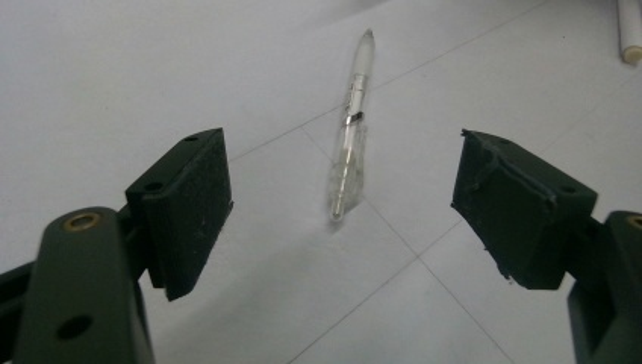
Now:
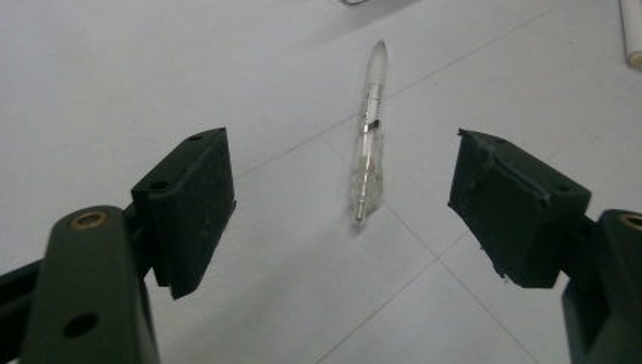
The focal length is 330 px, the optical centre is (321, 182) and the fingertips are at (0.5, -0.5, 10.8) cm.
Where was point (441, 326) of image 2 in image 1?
[417, 327]
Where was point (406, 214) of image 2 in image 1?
[386, 210]
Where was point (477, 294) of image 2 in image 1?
[457, 295]
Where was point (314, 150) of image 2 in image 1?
[293, 142]
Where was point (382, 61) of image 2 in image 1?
[369, 51]
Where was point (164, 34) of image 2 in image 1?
[144, 17]
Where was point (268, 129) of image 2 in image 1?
[247, 120]
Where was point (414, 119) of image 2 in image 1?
[399, 111]
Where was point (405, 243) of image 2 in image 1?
[384, 240]
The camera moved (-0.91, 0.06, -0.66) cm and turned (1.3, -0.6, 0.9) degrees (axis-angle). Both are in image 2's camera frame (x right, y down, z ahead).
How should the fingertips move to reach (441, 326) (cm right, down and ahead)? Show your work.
Same point in image 1: (417, 327)
Lens distortion: small
Corrected for the turn = (417, 327) rotated by (-1.3, 0.6, -0.9) degrees = (424, 335)
Disparity in x = 424 - 441 = -17 px
Pixels from centre = 424 - 321 = 103 px
Depth = (focal length · move right - pixels from centre · move ahead) / disparity = (330 · (-0.91) - 103 · (-0.66)) / (-17) = (-300.3 - (-67.98)) / (-17) = -232.32 / (-17) = 13.7 cm
Right of the camera = (x - centre x) · depth / focal length = (441 - 321) · 13.7 / 330 = 5.0 cm
Down from the camera = (y - centre y) · depth / focal length = (326 - 182) · 13.7 / 330 = 6.0 cm
From the fingertips = (right, down, depth) - fingertips = (5.0, 6.0, 13.7) - (0.5, -0.5, 10.8) = (4.5, 6.5, 2.9) cm
Between the fingers? no
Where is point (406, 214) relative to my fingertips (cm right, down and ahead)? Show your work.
Same point in image 1: (386, 210)
Lens distortion: small
Corrected for the turn = (386, 210) rotated by (-1.3, 0.6, -0.9) degrees = (390, 217)
Disparity in x = 390 - 406 = -16 px
Pixels from centre = 390 - 321 = 69 px
Depth = (focal length · move right - pixels from centre · move ahead) / disparity = (330 · (-0.91) - 69 · (-0.66)) / (-16) = (-300.3 - (-45.54)) / (-16) = -254.76 / (-16) = 15.9 cm
Right of the camera = (x - centre x) · depth / focal length = (406 - 321) · 15.9 / 330 = 4.1 cm
Down from the camera = (y - centre y) · depth / focal length = (214 - 182) · 15.9 / 330 = 1.5 cm
From the fingertips = (right, down, depth) - fingertips = (4.1, 1.5, 15.9) - (0.5, -0.5, 10.8) = (3.6, 2.0, 5.1) cm
Between the fingers? no
